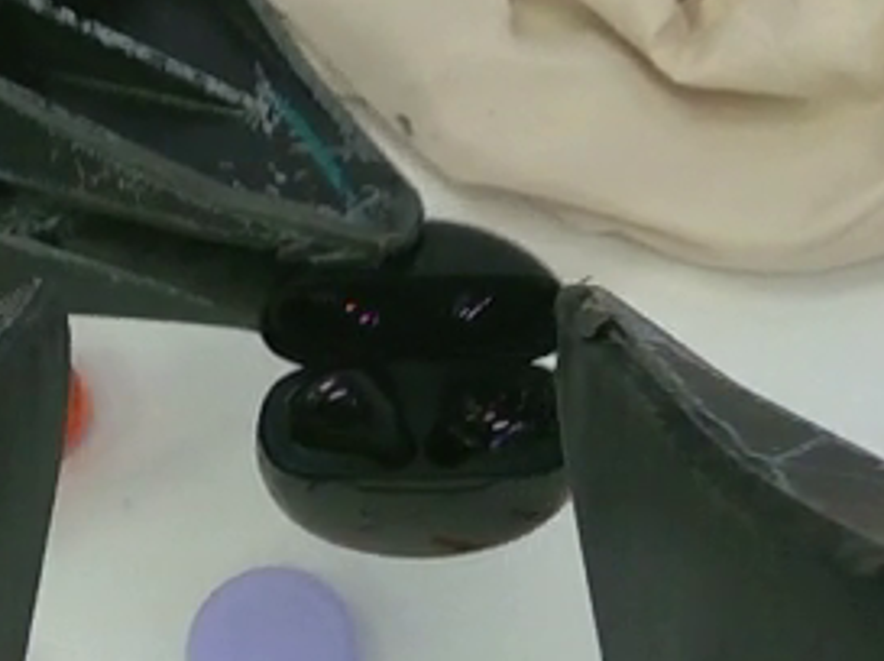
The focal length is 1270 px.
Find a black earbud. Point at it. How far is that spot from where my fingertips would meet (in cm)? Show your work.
Where the fingertips would meet: at (311, 309), depth ≈ 14.9 cm
Black earbud: at (409, 435), depth ≈ 18.3 cm
Forward = object depth − fingertip depth = 18.3 − 14.9 = 3.4 cm
Right of the fingertips ≈ 1.4 cm
Down from the fingertips ≈ 2.2 cm
Straight-line distance = √(forward² + right² + down²) = √(3.4² + 1.4² + 2.2²) = 4.3 cm
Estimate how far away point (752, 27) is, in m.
0.473
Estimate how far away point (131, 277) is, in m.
0.209
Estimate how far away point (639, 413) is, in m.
0.113
